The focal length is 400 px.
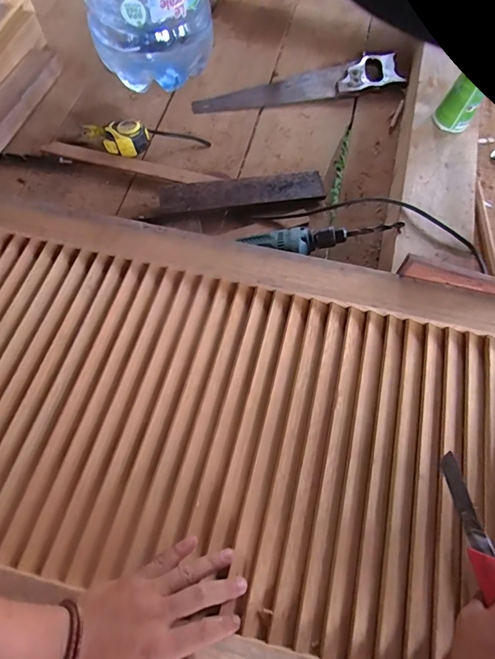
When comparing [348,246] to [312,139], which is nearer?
[348,246]

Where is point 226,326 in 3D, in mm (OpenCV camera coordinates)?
(-28, -4, 518)

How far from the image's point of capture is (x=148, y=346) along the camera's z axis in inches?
20.01

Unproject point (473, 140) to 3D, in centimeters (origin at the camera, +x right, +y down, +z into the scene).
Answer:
(40.4, -33.8, 71.3)

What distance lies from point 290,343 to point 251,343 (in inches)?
2.01

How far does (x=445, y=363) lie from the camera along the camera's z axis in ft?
1.65

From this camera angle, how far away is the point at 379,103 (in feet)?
2.81

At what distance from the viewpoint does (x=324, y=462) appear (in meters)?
0.45

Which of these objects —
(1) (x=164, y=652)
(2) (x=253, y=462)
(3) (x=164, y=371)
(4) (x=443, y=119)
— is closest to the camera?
(1) (x=164, y=652)

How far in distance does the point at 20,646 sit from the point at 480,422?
490mm

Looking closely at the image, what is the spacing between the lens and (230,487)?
1.432 feet

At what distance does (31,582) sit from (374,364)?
0.43m

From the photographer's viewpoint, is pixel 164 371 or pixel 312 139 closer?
pixel 164 371

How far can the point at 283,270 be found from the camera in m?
0.54

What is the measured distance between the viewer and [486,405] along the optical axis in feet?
1.57

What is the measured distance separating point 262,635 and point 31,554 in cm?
24.4

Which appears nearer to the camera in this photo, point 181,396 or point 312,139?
point 181,396

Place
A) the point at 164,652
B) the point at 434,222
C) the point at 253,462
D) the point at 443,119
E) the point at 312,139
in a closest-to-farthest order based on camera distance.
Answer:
the point at 164,652 → the point at 253,462 → the point at 434,222 → the point at 443,119 → the point at 312,139

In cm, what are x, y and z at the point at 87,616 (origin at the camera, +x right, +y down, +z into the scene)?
(-13.6, 24.6, 34.0)

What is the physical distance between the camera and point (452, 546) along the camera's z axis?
41.1 centimetres

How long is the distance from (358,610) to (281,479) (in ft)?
0.46

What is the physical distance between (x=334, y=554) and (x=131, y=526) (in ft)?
0.70

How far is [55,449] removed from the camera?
0.46 m
